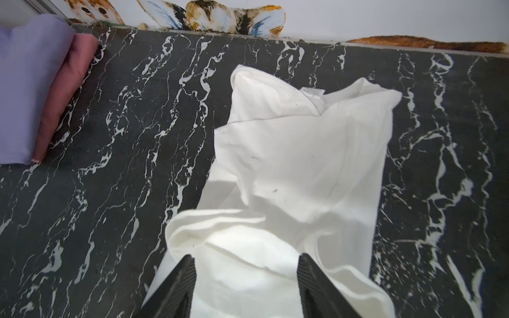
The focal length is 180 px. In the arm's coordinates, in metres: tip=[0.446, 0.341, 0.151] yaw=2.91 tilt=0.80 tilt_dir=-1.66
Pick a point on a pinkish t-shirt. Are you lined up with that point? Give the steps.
Pinkish t-shirt: pixel (69, 91)
Where the gripper would land if lowered vertically: (262, 241)
Offset right in the picture ≈ -0.352 m
Offset up in the picture ≈ 0.235 m
Picture right, in the arm's axes = (cos(yaw), sin(yaw)) = (cos(2.91), sin(2.91)) = (-0.973, 0.230)
Picture up, in the arm's axes = (-sin(yaw), cos(yaw)) = (-0.230, -0.973)
Move = offset right · picture right + offset up · picture up = -0.352 · (-0.973, 0.230) + 0.235 · (-0.230, -0.973) = (0.288, -0.310) m
Goal = tip + move = (0.446, 0.341) + (0.288, -0.310) = (0.734, 0.031) m
Distance to move = √(0.288² + (-0.310)²) = 0.423 m
Lined up (within 0.02 m)? 0.423 ≥ 0.02, so no
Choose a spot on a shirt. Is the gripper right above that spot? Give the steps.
Shirt: pixel (303, 151)
Where the gripper would land if lowered vertically: (262, 241)
Offset right in the picture ≈ 0.058 m
Offset up in the picture ≈ 0.108 m
Picture right, in the arm's axes = (cos(yaw), sin(yaw)) = (cos(2.91), sin(2.91)) = (-0.973, 0.230)
Picture up, in the arm's axes = (-sin(yaw), cos(yaw)) = (-0.230, -0.973)
Move = offset right · picture right + offset up · picture up = 0.058 · (-0.973, 0.230) + 0.108 · (-0.230, -0.973) = (-0.081, -0.092) m
Goal = tip + move = (0.446, 0.341) + (-0.081, -0.092) = (0.365, 0.249) m
Distance to move = √((-0.081)² + (-0.092)²) = 0.123 m
Lined up (within 0.02 m)? 0.123 ≥ 0.02, so no
